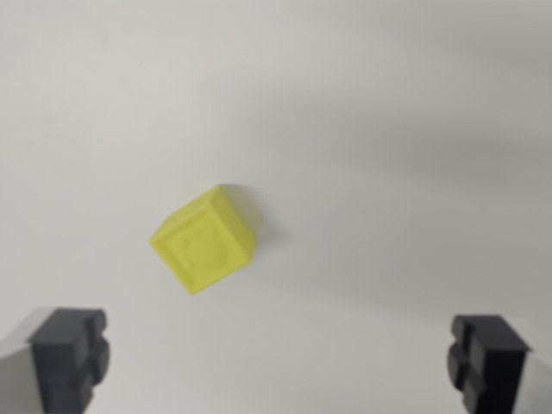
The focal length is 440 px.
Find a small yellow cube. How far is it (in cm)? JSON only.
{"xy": [203, 241], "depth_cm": 31.3}
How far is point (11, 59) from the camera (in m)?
0.322
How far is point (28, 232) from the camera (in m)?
0.360
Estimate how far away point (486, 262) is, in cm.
36.9
